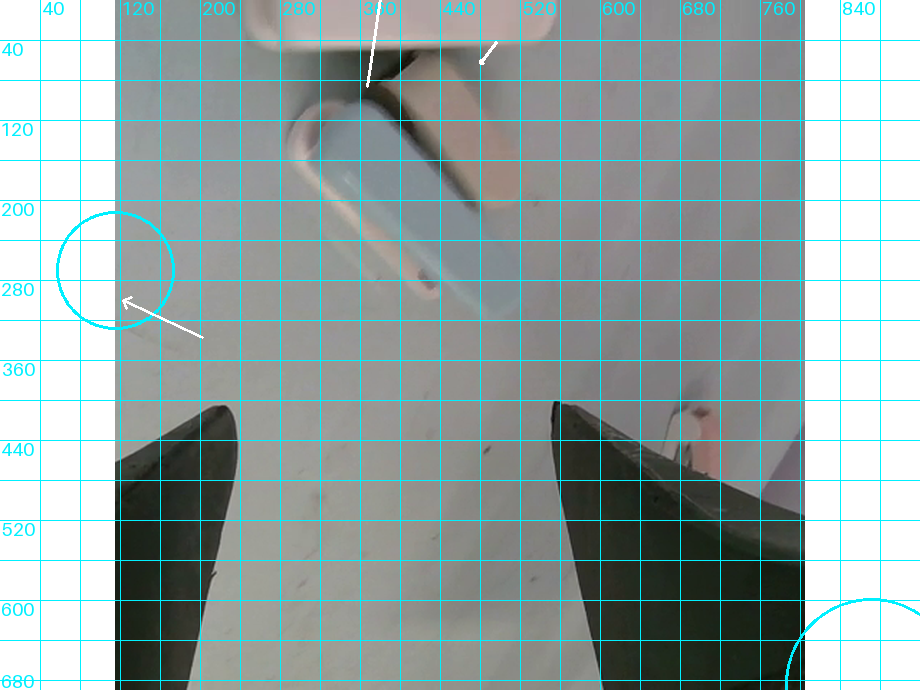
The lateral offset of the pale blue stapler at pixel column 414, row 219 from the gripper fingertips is 0.8cm right.
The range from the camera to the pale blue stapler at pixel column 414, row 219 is 22.4cm.
